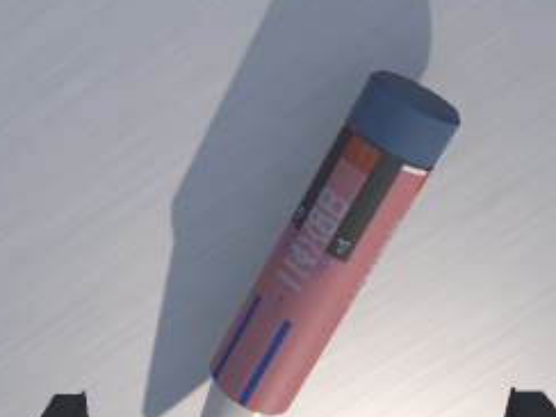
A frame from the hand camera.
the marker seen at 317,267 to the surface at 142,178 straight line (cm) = 3.5
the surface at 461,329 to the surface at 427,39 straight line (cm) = 6.1
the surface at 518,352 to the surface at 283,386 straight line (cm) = 5.3
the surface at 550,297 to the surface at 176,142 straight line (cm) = 8.0
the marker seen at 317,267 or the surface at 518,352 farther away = surface at 518,352
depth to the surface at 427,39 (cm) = 15.8
